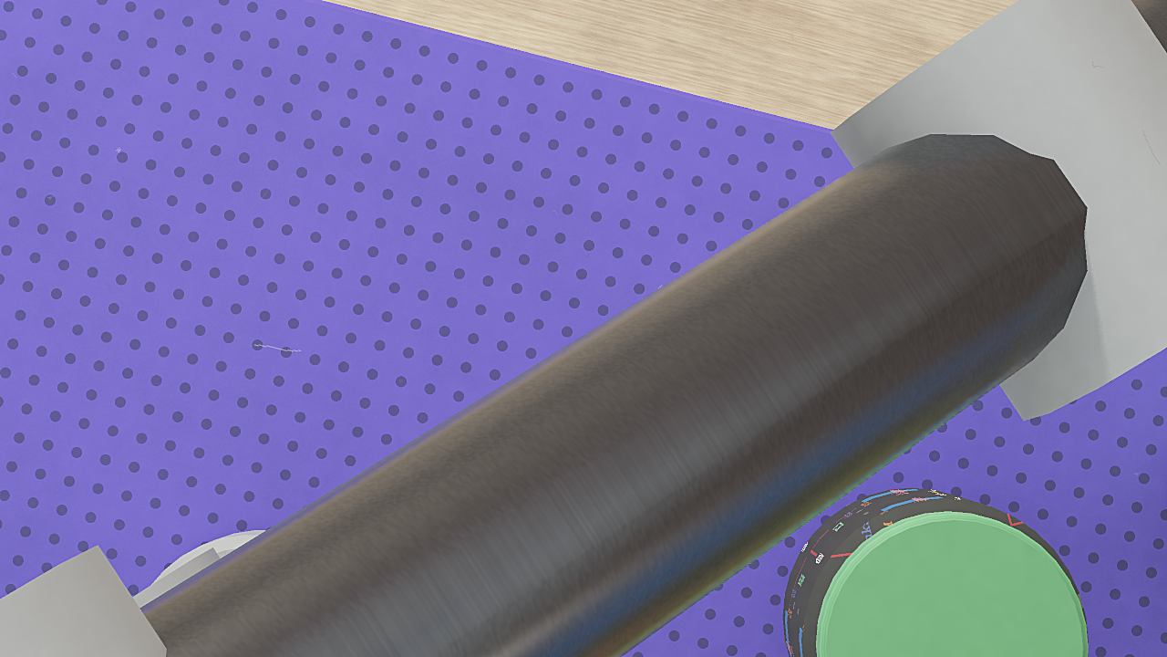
### How much distance separates the camera from pixel x=776, y=222, in inches?
18.4

### In terms of distance from the camera, does pixel x=661, y=236 exceed pixel x=911, y=167? (Y/N)
Y

### Please report the distance between the lens and pixel x=1032, y=597. Use inches.
29.9

### How far into the scene is pixel x=284, y=505, counting from the camera, in inches?
34.2

### is pixel x=136, y=250 further away than 79 in from cam
(Y/N)
N

